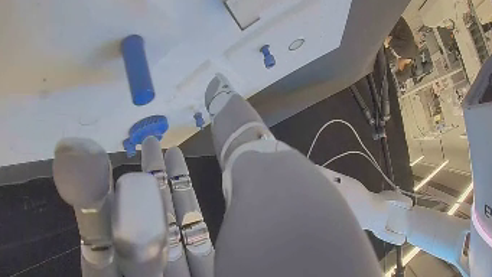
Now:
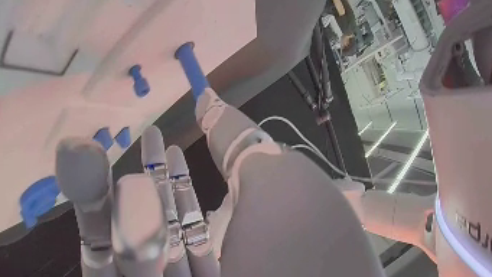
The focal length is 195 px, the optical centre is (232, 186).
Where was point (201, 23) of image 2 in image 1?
[310, 28]
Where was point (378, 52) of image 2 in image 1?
[436, 83]
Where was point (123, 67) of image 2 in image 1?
[258, 44]
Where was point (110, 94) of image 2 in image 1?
[239, 60]
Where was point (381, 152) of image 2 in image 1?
[430, 190]
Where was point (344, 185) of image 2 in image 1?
[392, 196]
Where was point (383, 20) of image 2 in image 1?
[443, 50]
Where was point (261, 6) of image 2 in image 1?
[349, 24]
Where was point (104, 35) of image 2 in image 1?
[261, 16]
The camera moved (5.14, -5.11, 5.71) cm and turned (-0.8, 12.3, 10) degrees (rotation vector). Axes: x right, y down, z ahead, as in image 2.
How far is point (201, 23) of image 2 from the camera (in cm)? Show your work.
In image 1: (310, 28)
Lens distortion: too large to triangulate
Estimated depth ≈ 14.9 cm
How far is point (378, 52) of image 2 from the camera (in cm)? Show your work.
In image 1: (436, 83)
Lens distortion: too large to triangulate
Estimated depth ≈ 248.5 cm
